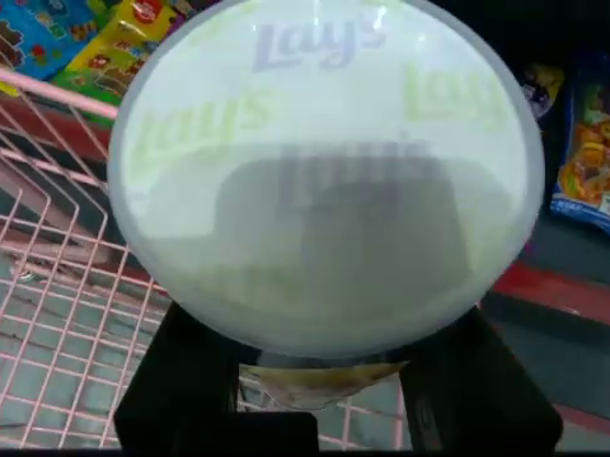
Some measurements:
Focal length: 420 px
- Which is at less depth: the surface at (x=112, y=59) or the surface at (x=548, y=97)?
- the surface at (x=112, y=59)
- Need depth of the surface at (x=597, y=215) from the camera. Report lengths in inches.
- roughly 17.1 in
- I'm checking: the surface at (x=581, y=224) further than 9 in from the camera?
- yes
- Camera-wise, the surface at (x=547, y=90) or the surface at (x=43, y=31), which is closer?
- the surface at (x=43, y=31)
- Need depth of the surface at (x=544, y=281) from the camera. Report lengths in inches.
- roughly 17.3 in
